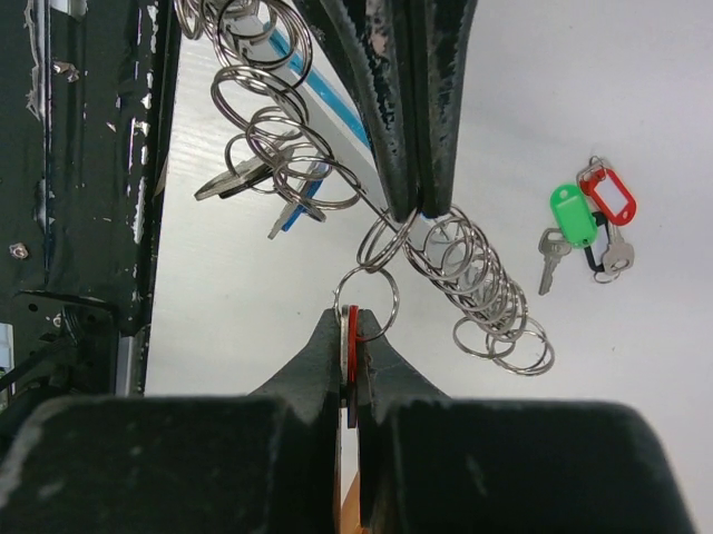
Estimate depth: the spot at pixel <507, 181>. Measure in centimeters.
The spot at pixel <507, 181> sits about 29.7 centimeters away.
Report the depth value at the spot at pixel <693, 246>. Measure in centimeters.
That's 32.0 centimeters.
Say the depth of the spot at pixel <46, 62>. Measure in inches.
Depth: 10.0 inches.
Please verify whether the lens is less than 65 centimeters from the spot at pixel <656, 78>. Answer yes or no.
Yes.
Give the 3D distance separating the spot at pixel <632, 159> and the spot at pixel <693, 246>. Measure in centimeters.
Around 8.9 centimeters.
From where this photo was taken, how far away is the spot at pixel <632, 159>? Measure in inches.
Its depth is about 11.6 inches.
